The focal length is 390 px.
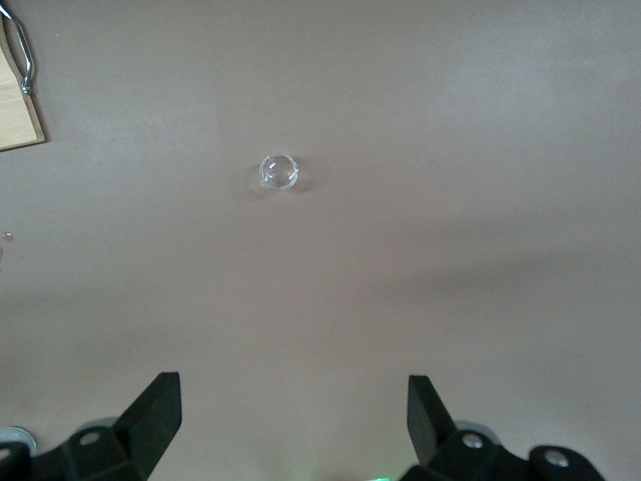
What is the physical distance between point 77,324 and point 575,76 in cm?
81.0

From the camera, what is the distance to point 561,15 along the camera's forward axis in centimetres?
51.9

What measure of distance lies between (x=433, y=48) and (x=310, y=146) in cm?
21.1

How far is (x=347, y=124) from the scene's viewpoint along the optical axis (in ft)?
1.765

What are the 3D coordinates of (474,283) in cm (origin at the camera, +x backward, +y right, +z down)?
(-59.3, 23.2, 6.2)

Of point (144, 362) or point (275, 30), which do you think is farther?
point (144, 362)

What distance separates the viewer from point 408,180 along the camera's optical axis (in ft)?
1.829

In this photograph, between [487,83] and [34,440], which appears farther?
[34,440]

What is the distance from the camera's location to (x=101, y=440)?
102 millimetres

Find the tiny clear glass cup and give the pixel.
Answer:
(279, 172)

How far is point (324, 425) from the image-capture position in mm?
636

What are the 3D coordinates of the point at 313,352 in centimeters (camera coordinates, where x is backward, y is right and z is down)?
(-60.8, -1.4, 17.2)

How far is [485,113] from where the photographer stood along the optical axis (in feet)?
1.777

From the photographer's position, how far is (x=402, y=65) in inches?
20.66

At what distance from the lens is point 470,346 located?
2.018ft

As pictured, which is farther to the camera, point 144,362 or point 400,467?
point 400,467

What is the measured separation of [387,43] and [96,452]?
0.548m

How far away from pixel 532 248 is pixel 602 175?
5.65 inches
